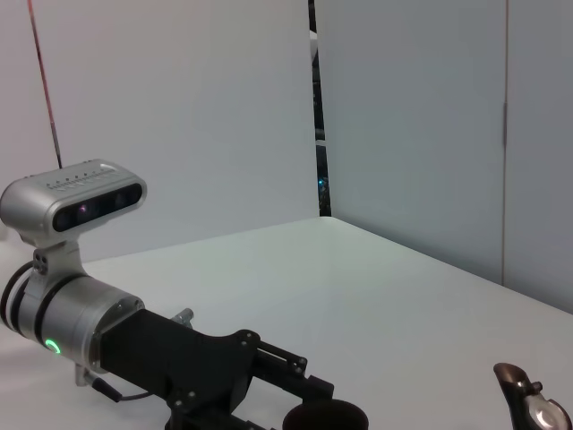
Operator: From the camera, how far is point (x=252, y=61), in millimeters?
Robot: 835 mm.
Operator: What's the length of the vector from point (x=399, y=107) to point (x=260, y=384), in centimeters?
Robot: 44.2 cm.
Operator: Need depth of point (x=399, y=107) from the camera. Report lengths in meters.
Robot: 0.741 m.
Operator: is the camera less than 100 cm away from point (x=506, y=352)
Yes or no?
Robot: Yes.
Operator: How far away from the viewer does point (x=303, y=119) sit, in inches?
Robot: 35.4 in.
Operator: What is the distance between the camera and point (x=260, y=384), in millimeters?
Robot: 454 mm.
